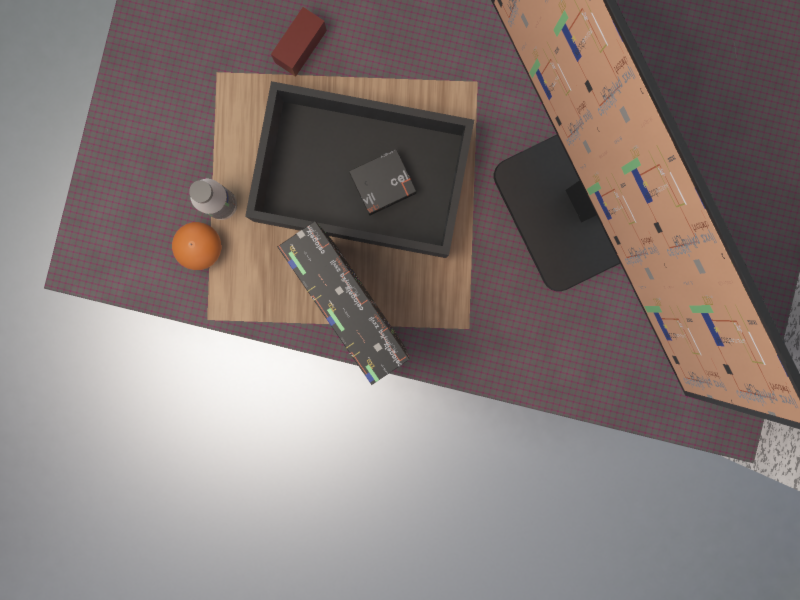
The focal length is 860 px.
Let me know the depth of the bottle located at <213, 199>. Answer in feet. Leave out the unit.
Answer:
3.9
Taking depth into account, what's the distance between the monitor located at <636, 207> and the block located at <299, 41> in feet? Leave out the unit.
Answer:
1.9
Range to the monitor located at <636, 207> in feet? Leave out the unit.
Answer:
3.3
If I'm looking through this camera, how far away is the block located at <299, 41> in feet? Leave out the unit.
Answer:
4.2
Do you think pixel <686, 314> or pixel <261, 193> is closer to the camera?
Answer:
pixel <686, 314>
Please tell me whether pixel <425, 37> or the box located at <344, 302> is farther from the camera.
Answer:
pixel <425, 37>
